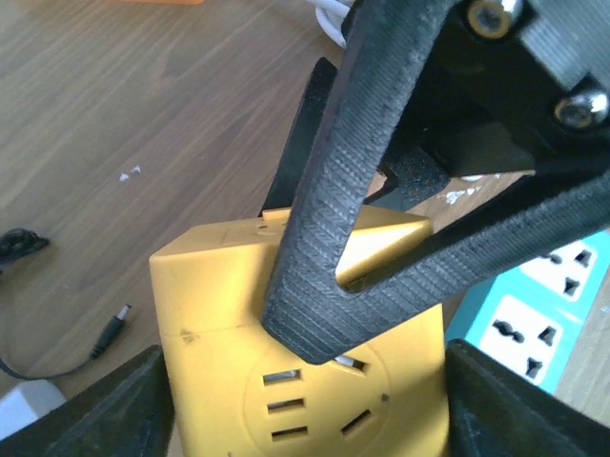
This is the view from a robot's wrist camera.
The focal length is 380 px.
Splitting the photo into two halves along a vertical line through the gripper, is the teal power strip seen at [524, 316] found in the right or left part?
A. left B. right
B
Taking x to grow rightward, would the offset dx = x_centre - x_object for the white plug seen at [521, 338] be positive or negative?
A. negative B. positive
A
